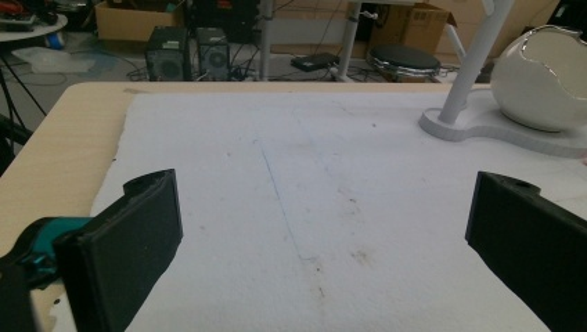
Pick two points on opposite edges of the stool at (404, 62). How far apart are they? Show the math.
Real size ~ 30.4 cm
Opposite edges: (368, 62), (439, 62)
Size in pixels = 439 - 368 = 71 px
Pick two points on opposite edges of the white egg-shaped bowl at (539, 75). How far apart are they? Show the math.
Real size ~ 12.3 cm
Opposite edges: (538, 28), (538, 127)
Size in pixels = 127 - 28 = 99 px
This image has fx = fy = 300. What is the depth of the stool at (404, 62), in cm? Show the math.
Distance = focal length * real size / size in pixels = 300 * 30.4 / 71 = 128.5 cm
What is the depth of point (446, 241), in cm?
23.0
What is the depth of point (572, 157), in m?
0.356
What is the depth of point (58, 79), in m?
1.766
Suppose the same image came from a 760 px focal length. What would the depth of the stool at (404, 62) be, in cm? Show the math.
Distance = focal length * real size / size in pixels = 760 * 30.4 / 71 = 325.4 cm
